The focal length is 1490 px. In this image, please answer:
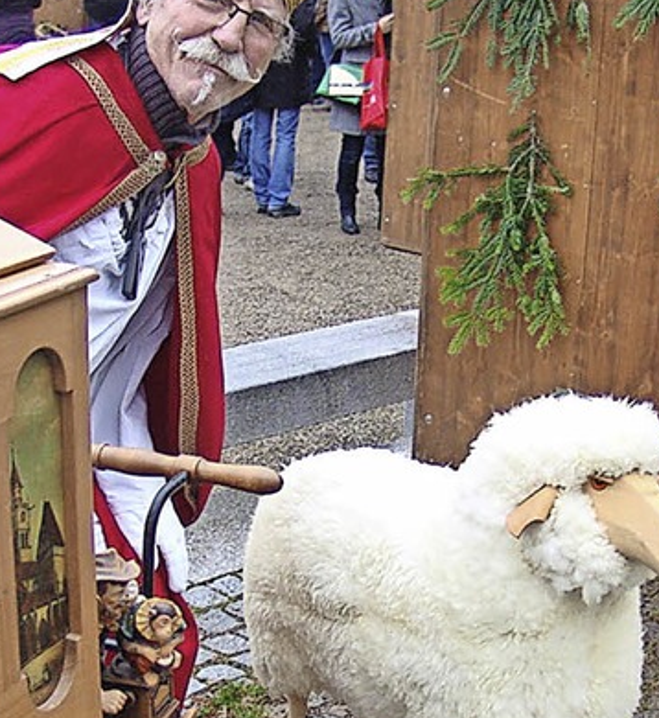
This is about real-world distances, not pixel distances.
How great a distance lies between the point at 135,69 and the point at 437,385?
3.01 meters

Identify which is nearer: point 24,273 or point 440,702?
point 24,273

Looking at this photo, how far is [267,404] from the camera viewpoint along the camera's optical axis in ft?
19.3

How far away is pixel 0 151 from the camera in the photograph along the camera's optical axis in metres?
2.69

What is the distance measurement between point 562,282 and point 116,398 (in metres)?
2.48

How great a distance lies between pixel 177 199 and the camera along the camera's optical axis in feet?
9.79

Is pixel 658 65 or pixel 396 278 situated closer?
pixel 658 65

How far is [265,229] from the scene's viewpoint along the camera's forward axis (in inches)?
418

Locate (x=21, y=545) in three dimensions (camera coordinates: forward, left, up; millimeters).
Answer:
(1949, 407, -246)

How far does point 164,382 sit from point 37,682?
1.16 metres

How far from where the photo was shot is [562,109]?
5095 mm

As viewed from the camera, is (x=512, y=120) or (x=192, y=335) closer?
(x=192, y=335)

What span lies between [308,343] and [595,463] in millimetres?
3740

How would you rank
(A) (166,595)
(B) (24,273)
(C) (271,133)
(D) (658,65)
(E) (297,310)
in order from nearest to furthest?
(B) (24,273) → (A) (166,595) → (D) (658,65) → (E) (297,310) → (C) (271,133)

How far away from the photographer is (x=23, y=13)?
1173 centimetres

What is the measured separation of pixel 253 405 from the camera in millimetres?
5837

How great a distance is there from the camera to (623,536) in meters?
2.82

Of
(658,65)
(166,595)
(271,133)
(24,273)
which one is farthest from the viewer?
(271,133)

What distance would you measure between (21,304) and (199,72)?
106 centimetres

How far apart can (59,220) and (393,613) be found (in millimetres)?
1097

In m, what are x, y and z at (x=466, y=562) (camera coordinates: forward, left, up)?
(3.05, -0.28, -0.42)

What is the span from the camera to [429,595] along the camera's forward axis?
3.10m

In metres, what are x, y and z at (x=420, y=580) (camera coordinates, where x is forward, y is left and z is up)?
(3.12, -0.19, -0.47)
